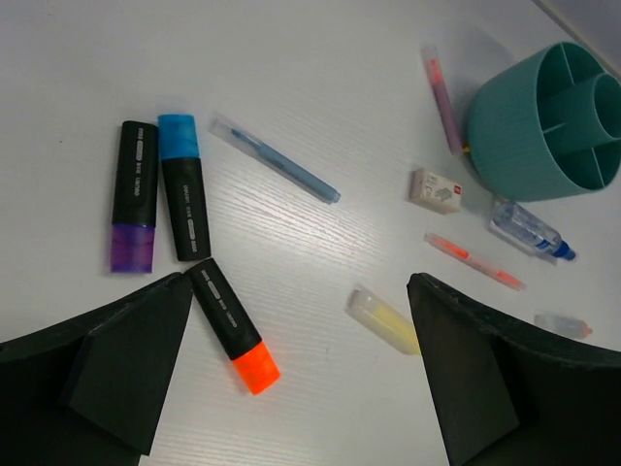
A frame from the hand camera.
Next: the spot at pixel (242,112) or the spot at pixel (475,71), which is closer to the camera? Tell me briefly. Looks like the spot at pixel (242,112).
Tell me the distance from the camera to the spot at pixel (109,275). Tell me briefly. I'd estimate 252mm.
Order the spot at pixel (551,378) and the spot at pixel (225,332) by distance to the camera: which is closest? Tell me briefly. The spot at pixel (551,378) is nearer.
depth of the spot at pixel (387,97)
Tell me briefly. 375mm, roughly.
